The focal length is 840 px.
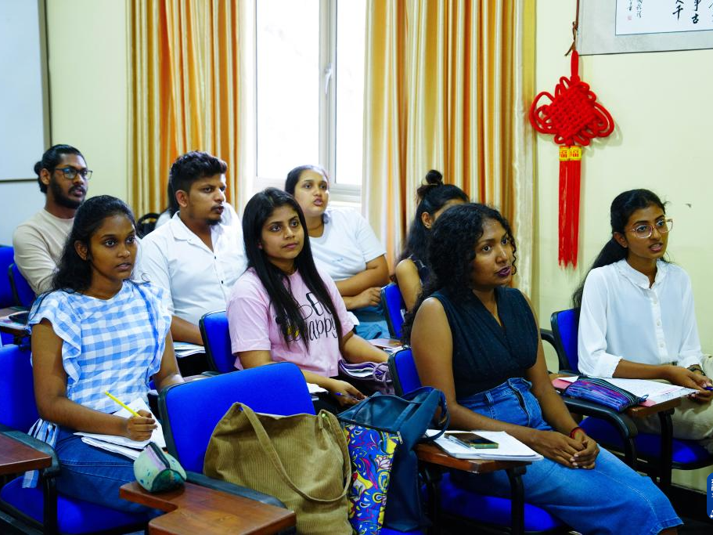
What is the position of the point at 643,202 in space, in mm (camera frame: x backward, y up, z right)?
(-2952, 230, 1017)

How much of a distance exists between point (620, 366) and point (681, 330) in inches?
13.0

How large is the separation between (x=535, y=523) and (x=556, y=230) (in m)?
1.83

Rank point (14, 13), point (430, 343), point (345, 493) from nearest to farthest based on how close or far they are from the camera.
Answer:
1. point (345, 493)
2. point (430, 343)
3. point (14, 13)

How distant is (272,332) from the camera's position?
109 inches

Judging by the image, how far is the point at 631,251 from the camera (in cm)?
303

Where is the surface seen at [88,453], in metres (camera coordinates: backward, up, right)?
(-2.21, -0.49, -0.70)

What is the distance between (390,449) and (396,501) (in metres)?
0.14

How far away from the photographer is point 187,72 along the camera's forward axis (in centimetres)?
483

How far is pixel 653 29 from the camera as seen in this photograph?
3.31 metres

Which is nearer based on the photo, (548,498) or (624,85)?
(548,498)

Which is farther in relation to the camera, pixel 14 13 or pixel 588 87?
pixel 14 13

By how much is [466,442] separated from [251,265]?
108 centimetres

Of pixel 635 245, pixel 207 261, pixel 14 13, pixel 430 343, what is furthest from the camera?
pixel 14 13

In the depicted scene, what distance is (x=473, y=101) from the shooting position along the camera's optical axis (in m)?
3.74

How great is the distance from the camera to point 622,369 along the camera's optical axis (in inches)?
114

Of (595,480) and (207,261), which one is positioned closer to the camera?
(595,480)

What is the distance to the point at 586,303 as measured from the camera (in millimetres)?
2977

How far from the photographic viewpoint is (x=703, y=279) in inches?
130

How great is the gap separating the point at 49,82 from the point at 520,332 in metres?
4.16

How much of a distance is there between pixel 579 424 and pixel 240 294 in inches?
49.4

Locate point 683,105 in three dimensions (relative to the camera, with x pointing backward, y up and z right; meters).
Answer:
(-3.29, 0.64, 1.29)

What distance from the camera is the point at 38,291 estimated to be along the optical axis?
12.5ft
